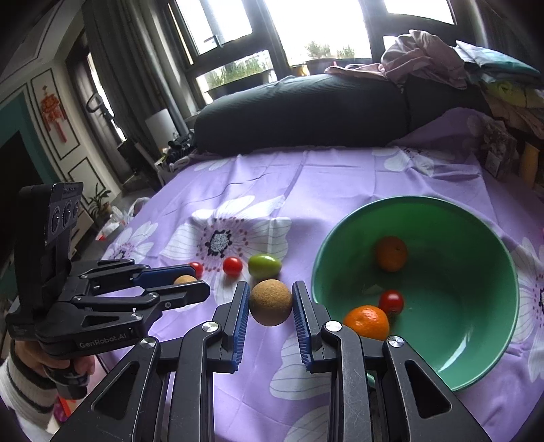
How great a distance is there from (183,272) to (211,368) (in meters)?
0.13

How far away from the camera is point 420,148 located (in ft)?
1.30

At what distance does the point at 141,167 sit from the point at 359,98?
144.1 centimetres

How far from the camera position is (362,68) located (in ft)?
1.46

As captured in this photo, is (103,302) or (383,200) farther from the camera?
(383,200)

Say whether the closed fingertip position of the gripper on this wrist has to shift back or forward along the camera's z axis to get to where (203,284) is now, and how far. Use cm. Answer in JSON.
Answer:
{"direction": "forward", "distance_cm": 2.5}

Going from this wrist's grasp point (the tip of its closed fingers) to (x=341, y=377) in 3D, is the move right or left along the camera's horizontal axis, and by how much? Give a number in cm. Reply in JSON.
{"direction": "right", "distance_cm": 2.1}

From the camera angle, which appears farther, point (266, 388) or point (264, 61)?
point (264, 61)

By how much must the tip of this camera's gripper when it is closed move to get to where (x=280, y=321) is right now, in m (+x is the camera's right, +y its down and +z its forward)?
(0.004, 0.011, -0.022)

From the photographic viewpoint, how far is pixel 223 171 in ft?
1.88

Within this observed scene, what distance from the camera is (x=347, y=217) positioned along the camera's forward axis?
7.92 inches

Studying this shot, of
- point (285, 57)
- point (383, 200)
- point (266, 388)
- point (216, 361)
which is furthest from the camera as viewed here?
point (285, 57)

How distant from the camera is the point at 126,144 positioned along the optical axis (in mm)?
1099

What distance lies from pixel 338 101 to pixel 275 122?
0.20 meters

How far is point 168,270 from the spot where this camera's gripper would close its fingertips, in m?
0.10

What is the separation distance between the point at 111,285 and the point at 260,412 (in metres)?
0.17

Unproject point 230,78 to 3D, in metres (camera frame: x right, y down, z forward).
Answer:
(-0.274, -1.057, 1.121)

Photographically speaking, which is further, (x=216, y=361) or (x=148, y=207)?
(x=148, y=207)

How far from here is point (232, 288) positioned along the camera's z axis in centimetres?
27.4

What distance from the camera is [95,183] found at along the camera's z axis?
1.71 meters

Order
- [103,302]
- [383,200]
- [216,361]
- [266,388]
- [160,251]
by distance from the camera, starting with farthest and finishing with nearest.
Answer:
1. [160,251]
2. [383,200]
3. [266,388]
4. [103,302]
5. [216,361]

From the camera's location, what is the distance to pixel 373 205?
206 mm

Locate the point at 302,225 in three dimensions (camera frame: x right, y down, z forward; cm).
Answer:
(4.4, -1.1, 28.5)

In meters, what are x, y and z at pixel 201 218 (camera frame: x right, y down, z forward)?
(-0.127, -0.027, 0.373)

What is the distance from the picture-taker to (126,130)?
3.968 feet

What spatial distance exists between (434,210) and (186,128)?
142.4 cm

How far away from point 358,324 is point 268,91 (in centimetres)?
66.9
